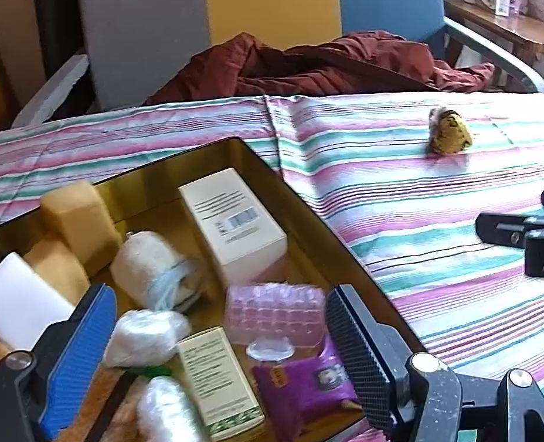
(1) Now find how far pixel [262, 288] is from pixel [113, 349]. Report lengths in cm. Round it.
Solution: About 11 cm
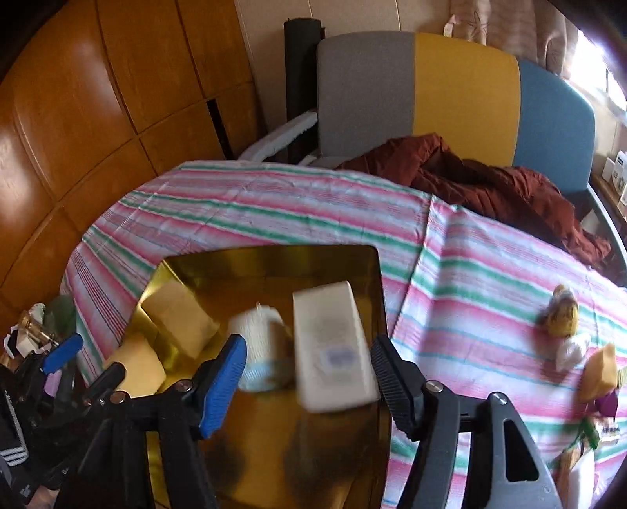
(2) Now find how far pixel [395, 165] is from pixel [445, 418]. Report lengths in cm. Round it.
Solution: About 49 cm
